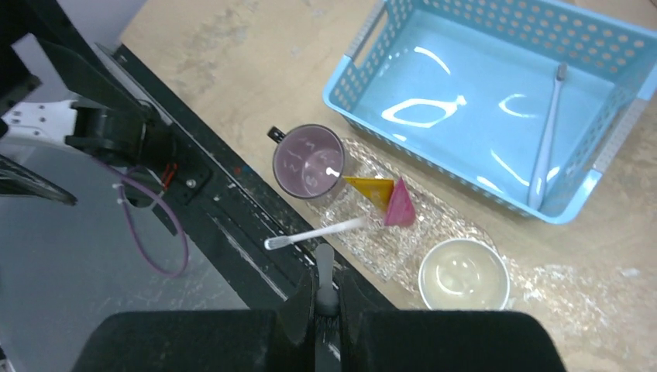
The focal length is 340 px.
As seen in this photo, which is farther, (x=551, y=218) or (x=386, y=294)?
(x=386, y=294)

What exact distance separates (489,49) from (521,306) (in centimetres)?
32.4

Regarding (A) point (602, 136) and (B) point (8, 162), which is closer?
(B) point (8, 162)

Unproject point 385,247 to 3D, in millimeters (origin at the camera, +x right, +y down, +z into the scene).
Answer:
(66, 75, 439)

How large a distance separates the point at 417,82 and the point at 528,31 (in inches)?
5.56

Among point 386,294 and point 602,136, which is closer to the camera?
point 602,136

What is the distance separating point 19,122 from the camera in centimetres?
41.0

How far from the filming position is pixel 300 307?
9.2 centimetres

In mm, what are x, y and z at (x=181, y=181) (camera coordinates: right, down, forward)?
(-244, -14, 536)

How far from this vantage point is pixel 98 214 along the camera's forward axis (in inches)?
22.85

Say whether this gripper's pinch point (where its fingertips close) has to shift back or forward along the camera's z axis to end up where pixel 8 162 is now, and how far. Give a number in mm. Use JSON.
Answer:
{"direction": "forward", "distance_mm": 76}

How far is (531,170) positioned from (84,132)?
556 millimetres

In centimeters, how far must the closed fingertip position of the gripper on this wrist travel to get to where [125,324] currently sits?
11.7

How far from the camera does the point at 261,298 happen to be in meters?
0.47

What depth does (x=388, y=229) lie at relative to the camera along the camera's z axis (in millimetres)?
440

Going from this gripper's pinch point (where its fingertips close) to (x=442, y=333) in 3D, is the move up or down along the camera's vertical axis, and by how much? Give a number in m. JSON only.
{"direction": "up", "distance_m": 0.022}

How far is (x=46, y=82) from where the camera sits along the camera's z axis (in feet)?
2.01

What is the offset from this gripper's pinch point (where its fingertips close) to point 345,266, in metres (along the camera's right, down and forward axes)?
(0.017, 0.067, 0.308)

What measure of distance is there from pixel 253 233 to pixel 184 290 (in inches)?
5.49

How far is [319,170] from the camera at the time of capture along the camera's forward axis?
0.47m

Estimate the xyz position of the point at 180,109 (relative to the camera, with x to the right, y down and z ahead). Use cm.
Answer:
(-26.3, -13.8, 57.2)

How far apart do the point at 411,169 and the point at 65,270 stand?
615 millimetres

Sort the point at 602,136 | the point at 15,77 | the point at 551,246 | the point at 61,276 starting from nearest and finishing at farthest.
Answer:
the point at 15,77
the point at 602,136
the point at 551,246
the point at 61,276

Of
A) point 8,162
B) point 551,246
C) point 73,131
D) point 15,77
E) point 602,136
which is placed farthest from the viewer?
point 73,131

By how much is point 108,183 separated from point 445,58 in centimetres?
58.7

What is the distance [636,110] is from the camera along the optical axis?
0.31 metres

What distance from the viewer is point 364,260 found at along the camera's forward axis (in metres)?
0.44
